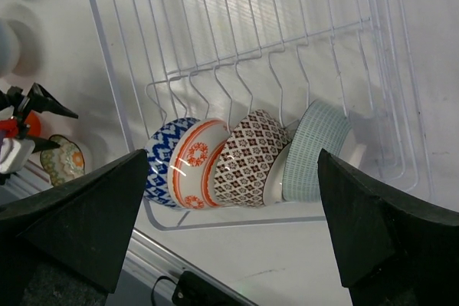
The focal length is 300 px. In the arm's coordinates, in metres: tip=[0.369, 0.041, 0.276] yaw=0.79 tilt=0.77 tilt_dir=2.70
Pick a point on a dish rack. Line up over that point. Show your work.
Dish rack: at (226, 27)
Where the gripper would land: (303, 104)
Gap right in the image ≈ -0.105 m
Gap up in the image ≈ 0.102 m
Image right, in the arm's axes = (cos(yaw), sin(yaw)) = (cos(0.79), sin(0.79)) = (0.704, 0.710)
Image up, in the arm's axes = (-sin(yaw), cos(yaw)) = (-0.710, 0.704)
Move = gap right * image right + gap up * image up = -0.105 * (0.704, 0.710) + 0.102 * (-0.710, 0.704) = (-0.146, -0.003) m
Goal = tip + move = (0.369, 0.041) + (-0.146, -0.003) = (0.223, 0.038) m
Length of the move = sqrt((-0.146)^2 + (-0.003)^2) = 0.146 m
Lined up before the move (within 0.02 m)? 0.146 >= 0.02, so no
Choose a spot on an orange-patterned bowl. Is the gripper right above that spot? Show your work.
Orange-patterned bowl: at (198, 152)
Where the gripper would land: (303, 104)
Gap right in the image ≈ -0.092 m
Gap up in the image ≈ -0.041 m
Image right, in the arm's axes = (cos(yaw), sin(yaw)) = (cos(0.79), sin(0.79)) = (0.704, 0.710)
Image up, in the arm's axes = (-sin(yaw), cos(yaw)) = (-0.710, 0.704)
Move = gap right * image right + gap up * image up = -0.092 * (0.704, 0.710) + (-0.041) * (-0.710, 0.704) = (-0.036, -0.094) m
Goal = tip + move = (0.369, 0.041) + (-0.036, -0.094) = (0.333, -0.053) m
Length of the move = sqrt((-0.036)^2 + (-0.094)^2) = 0.101 m
Lined up (within 0.02 m)? 0.101 >= 0.02, so no
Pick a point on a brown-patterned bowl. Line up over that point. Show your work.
Brown-patterned bowl: at (254, 146)
Where the gripper would land: (303, 104)
Gap right in the image ≈ -0.031 m
Gap up in the image ≈ -0.030 m
Image right, in the arm's axes = (cos(yaw), sin(yaw)) = (cos(0.79), sin(0.79)) = (0.704, 0.710)
Image up, in the arm's axes = (-sin(yaw), cos(yaw)) = (-0.710, 0.704)
Move = gap right * image right + gap up * image up = -0.031 * (0.704, 0.710) + (-0.030) * (-0.710, 0.704) = (-0.001, -0.043) m
Goal = tip + move = (0.369, 0.041) + (-0.001, -0.043) = (0.368, -0.002) m
Length of the move = sqrt((-0.001)^2 + (-0.043)^2) = 0.043 m
Lined up before the move (within 0.02 m)? 0.043 >= 0.02, so no
